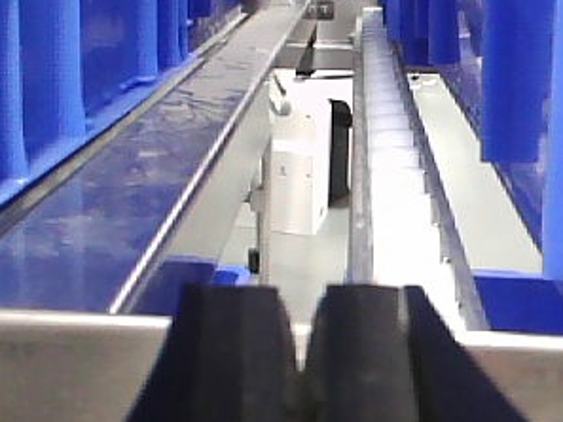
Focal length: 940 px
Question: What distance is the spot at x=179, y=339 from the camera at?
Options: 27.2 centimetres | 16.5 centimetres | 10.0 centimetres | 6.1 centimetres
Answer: 10.0 centimetres

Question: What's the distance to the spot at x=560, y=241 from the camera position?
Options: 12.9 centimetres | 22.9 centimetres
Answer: 22.9 centimetres

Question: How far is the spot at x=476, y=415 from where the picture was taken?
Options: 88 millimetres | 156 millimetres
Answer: 88 millimetres

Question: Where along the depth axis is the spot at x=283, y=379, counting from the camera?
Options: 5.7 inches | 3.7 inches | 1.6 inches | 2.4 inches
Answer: 3.7 inches

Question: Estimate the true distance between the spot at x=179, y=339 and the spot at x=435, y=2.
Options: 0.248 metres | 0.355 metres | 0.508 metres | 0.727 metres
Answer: 0.508 metres

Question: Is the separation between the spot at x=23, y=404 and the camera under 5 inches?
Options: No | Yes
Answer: No

